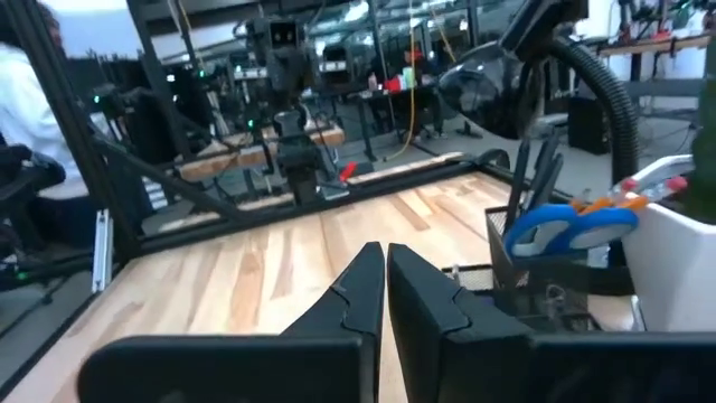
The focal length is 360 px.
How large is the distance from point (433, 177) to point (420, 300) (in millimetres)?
720

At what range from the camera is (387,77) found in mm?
4387

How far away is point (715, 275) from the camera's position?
0.194 m

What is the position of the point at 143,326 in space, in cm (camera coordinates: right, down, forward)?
(-27.2, 16.3, 46.4)

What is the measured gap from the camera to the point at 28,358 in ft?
1.465

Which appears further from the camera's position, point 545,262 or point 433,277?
point 545,262

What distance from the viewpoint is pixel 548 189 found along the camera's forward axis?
1.087 ft

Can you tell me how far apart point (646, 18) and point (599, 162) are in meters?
1.222

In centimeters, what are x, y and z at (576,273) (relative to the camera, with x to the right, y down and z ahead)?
(15.1, 5.1, 24.7)

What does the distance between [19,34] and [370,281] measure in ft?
2.493

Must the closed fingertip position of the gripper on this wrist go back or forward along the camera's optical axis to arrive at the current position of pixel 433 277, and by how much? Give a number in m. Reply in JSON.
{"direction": "back", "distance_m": 0.029}

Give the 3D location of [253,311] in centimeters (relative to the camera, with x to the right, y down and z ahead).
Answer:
(-12.5, 13.7, 44.6)

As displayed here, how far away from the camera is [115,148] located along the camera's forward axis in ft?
2.120

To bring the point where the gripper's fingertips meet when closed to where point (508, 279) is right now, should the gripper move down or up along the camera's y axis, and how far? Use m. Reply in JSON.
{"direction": "down", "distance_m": 0.041}

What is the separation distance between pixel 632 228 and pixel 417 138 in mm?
4408

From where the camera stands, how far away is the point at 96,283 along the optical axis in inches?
23.68

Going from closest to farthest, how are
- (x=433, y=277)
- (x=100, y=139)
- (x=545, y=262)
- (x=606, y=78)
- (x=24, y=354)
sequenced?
(x=433, y=277) → (x=545, y=262) → (x=606, y=78) → (x=24, y=354) → (x=100, y=139)

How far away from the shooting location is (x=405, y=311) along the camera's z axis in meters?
0.081

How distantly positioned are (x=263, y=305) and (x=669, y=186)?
41.1cm

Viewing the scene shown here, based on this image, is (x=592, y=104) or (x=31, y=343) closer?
(x=31, y=343)

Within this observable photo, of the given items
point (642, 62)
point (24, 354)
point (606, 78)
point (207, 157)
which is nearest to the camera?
point (606, 78)

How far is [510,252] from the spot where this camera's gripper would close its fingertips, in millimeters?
176

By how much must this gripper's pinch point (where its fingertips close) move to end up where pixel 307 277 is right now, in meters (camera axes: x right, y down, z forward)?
(-0.077, 0.088, 0.393)

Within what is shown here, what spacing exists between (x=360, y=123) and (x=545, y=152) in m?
4.323

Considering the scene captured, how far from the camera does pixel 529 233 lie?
0.240m

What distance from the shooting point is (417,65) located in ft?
14.376
